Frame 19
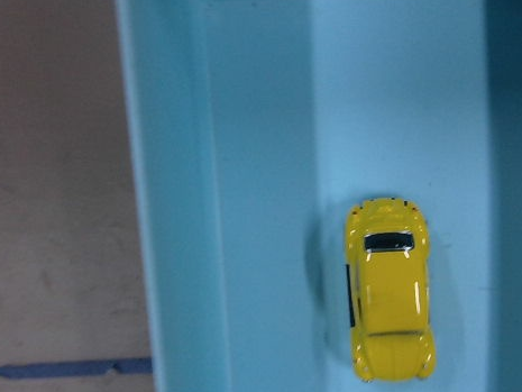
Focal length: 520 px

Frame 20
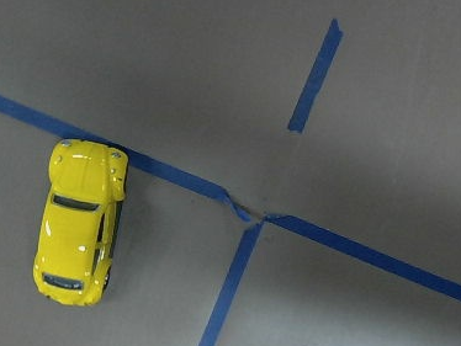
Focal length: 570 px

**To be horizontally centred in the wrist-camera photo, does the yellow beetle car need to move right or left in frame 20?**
right

